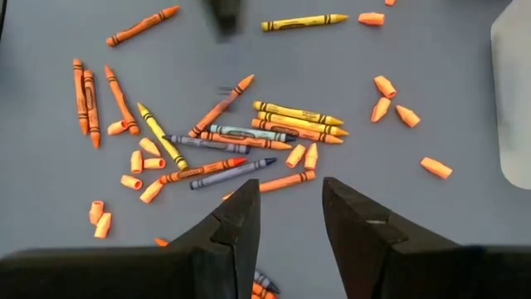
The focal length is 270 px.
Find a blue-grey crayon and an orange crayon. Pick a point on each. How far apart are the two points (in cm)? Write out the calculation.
Blue-grey crayon: pixel (202, 183), depth ≈ 27.0 cm
Orange crayon: pixel (111, 78), depth ≈ 30.3 cm
Difference across the image ≈ 15.8 cm
Depth difference = 30.3 - 27.0 = 3.3 cm
Distance = √(difference across the image² + depth difference²) = √(15.8² + 3.3²) = 16.1 cm
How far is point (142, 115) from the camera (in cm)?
29.3
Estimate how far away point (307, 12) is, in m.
0.293
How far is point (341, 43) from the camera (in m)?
0.283
